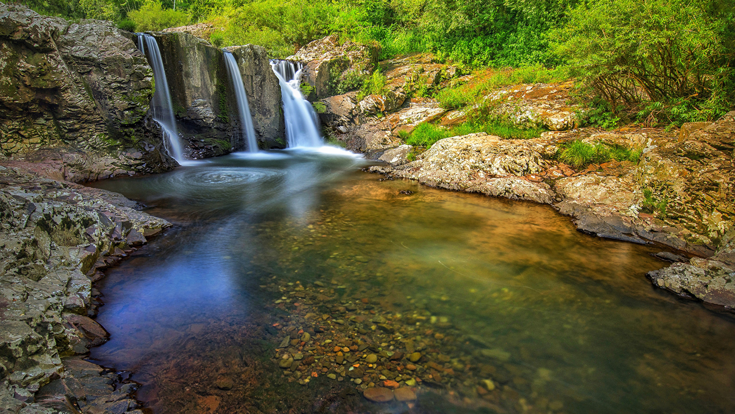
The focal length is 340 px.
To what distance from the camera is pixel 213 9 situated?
1008 inches

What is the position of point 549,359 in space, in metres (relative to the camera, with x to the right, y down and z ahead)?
(1.64, 1.37, 3.02)

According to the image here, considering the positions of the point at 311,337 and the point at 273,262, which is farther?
the point at 273,262

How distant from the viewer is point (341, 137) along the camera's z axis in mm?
14188

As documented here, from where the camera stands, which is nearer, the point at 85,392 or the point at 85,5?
the point at 85,392

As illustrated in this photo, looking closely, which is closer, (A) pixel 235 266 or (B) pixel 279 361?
(B) pixel 279 361

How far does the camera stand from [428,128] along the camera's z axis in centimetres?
1170

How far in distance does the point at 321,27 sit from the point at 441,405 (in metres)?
18.6

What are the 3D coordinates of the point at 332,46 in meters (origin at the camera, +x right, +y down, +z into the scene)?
(-1.65, -7.67, 16.03)

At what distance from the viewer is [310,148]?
14.3m

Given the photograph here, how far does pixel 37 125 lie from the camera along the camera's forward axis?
8148 mm

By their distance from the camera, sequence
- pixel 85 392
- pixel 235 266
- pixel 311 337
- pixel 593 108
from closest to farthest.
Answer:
pixel 85 392, pixel 311 337, pixel 235 266, pixel 593 108

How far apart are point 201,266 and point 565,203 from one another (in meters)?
6.89

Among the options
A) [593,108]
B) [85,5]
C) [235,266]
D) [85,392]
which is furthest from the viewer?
[85,5]

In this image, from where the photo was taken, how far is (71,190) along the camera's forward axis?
5402 mm

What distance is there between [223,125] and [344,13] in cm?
956

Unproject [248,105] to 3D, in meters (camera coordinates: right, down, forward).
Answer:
(-4.74, -4.05, 13.38)

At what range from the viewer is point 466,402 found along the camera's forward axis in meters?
2.58

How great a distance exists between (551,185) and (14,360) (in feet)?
28.6

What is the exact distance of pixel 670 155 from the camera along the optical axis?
6027 mm

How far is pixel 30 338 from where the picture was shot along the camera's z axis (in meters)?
2.24

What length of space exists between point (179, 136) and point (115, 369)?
10613 mm

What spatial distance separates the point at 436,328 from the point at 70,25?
453 inches
